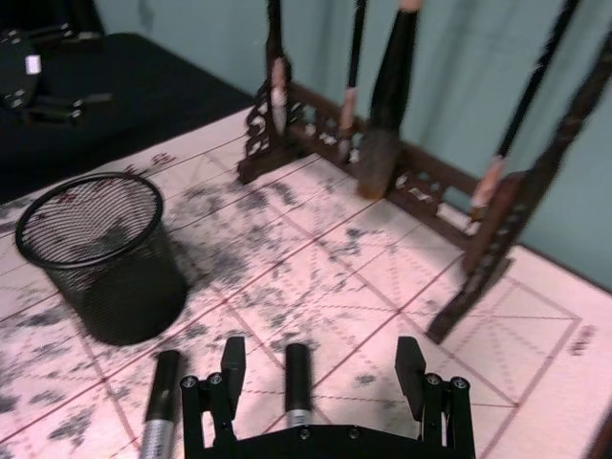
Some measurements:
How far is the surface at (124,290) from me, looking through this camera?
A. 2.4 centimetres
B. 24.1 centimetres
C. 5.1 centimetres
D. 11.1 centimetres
B

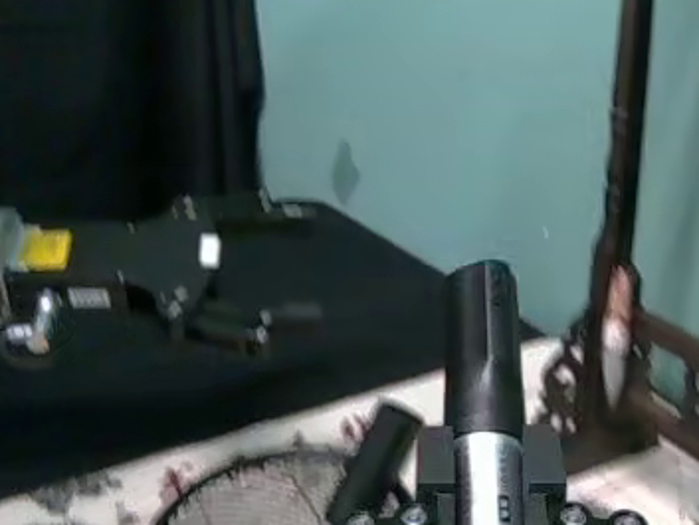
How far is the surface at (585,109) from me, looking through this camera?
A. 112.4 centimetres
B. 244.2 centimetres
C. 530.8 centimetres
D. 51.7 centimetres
D

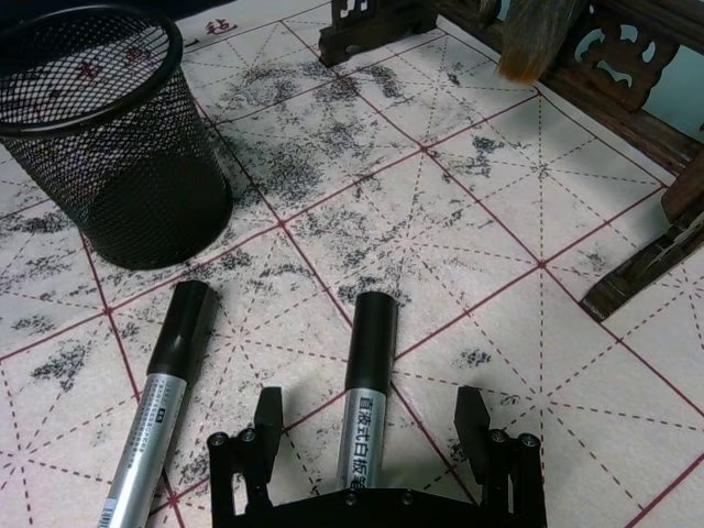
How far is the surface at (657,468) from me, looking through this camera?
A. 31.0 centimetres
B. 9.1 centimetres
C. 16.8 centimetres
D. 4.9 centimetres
C

